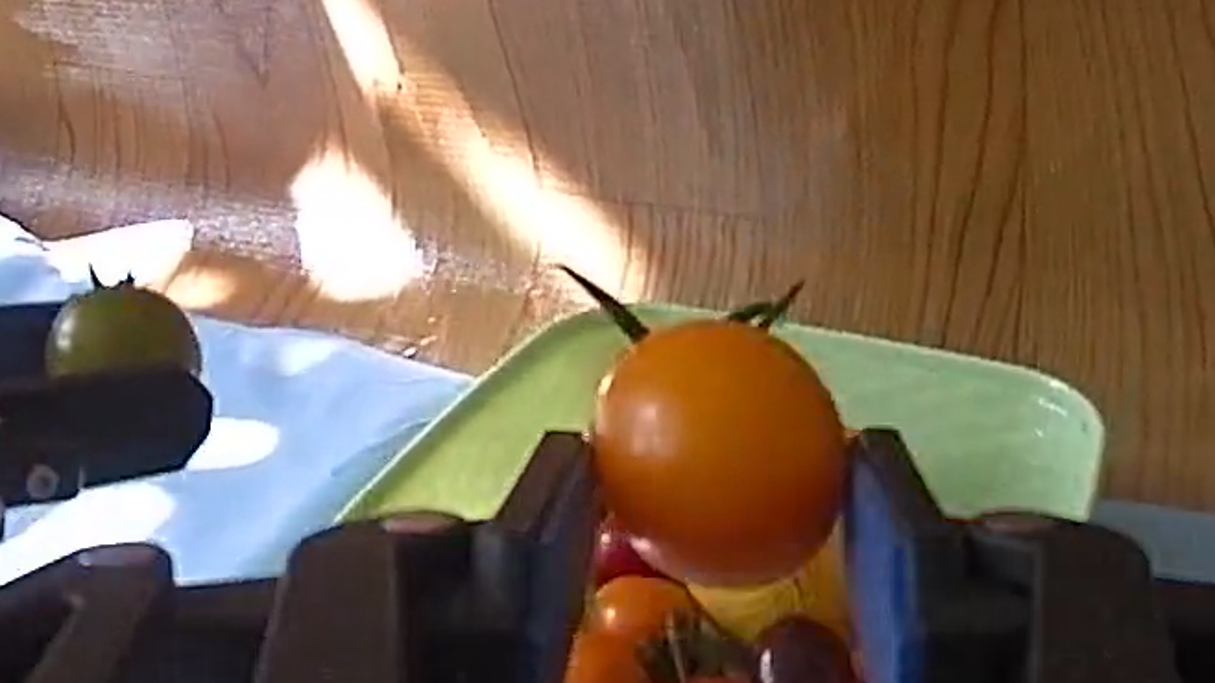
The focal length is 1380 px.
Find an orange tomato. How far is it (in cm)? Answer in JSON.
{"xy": [719, 449], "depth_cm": 13.4}
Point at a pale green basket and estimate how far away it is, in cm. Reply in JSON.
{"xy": [996, 440], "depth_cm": 38.5}
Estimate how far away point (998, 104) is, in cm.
41.6
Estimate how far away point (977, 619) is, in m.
0.097
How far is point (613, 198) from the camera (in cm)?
49.7
